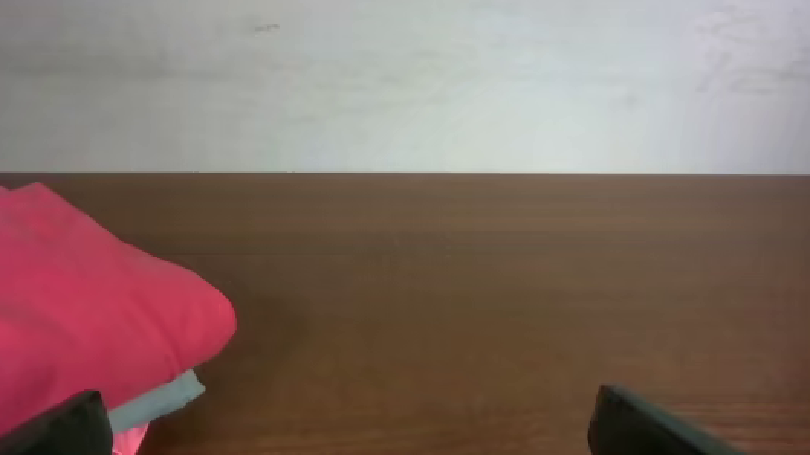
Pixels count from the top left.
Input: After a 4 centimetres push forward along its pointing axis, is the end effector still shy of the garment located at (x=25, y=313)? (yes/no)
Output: yes
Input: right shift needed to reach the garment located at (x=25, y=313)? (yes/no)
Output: no
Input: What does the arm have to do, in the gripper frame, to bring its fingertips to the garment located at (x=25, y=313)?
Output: left: 13.7 centimetres, then down: 4.6 centimetres, then forward: 10.0 centimetres
